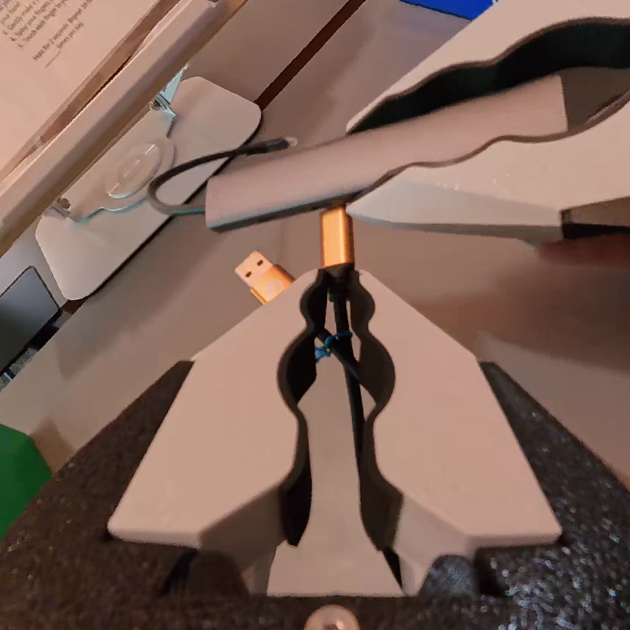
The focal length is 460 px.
(1) Give me the depth of the orange usb-c plug seen at (336,245). Give it in cm.
Solution: 15.1 centimetres.
(2) Estimate depth: the surface at (489,592). Give it in cm.
Solution: 5.9 centimetres.
(3) Which one is more in the foreground, the surface at (156,176) or the surface at (477,304)?
Solution: The surface at (477,304).
(4) What's the depth to the surface at (609,171) in cm?
Solution: 10.0 centimetres.
(5) closer to camera: the surface at (538,496) or the surface at (356,40)?
Solution: The surface at (538,496).
(6) What's the depth of the surface at (316,176) in this frame in cm?
Solution: 15.0 centimetres.
(7) What's the 3D distance the surface at (477,304) to the orange usb-c plug seen at (336,245) in cm?
Solution: 10.1 centimetres.
